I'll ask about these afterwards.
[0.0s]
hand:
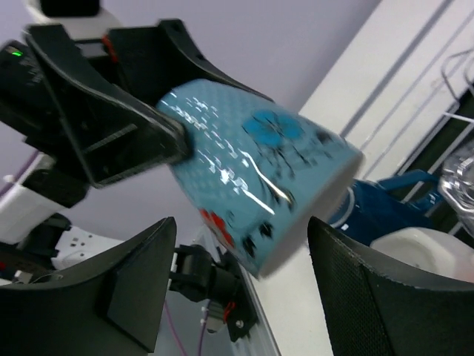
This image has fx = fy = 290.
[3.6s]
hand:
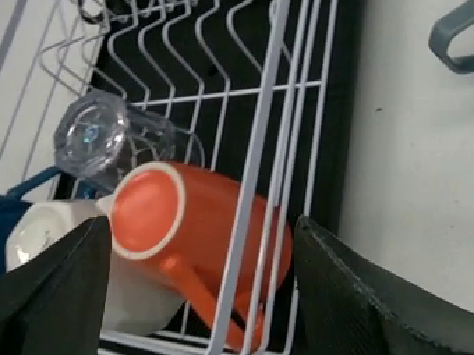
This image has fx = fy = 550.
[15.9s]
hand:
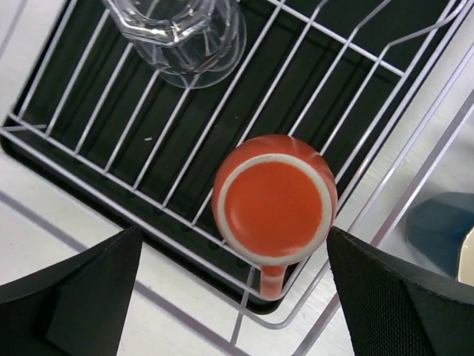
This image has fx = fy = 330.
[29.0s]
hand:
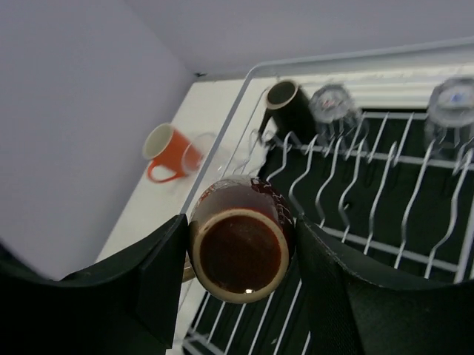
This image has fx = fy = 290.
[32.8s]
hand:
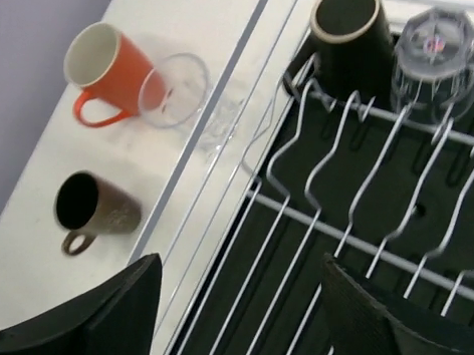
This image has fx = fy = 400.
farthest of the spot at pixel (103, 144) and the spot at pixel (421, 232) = The spot at pixel (103, 144).
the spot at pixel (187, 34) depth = 545 mm.
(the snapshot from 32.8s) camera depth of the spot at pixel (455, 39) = 261 mm.
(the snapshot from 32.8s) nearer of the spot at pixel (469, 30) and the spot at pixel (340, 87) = The spot at pixel (469, 30).
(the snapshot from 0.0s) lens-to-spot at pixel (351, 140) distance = 536 mm.
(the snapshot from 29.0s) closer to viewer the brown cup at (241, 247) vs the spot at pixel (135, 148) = The brown cup at (241, 247).
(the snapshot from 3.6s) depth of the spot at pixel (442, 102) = 400 mm.
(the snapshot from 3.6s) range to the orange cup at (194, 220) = 292 mm.
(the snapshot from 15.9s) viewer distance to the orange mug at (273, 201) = 165 mm.
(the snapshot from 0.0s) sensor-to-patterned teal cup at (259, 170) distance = 116 mm.
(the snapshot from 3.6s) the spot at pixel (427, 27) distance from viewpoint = 428 mm.
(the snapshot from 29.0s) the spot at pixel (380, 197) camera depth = 365 mm.
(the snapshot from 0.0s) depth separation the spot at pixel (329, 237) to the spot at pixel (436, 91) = 325 mm.
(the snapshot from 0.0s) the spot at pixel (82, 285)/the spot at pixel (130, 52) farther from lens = The spot at pixel (130, 52).
